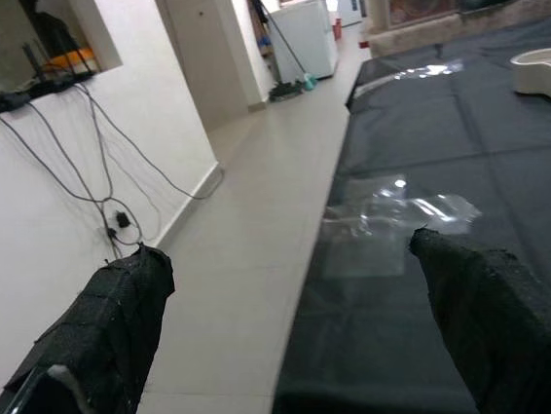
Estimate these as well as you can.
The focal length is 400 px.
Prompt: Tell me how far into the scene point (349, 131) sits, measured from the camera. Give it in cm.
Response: About 55.3 centimetres.

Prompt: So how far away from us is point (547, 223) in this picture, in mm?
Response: About 286 millimetres.

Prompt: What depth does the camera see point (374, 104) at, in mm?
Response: About 615 millimetres.

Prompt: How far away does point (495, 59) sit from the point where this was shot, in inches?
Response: About 25.1 inches.

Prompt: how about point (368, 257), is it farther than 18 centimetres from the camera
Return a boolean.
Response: True

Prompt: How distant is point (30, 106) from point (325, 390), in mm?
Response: About 1389 millimetres.

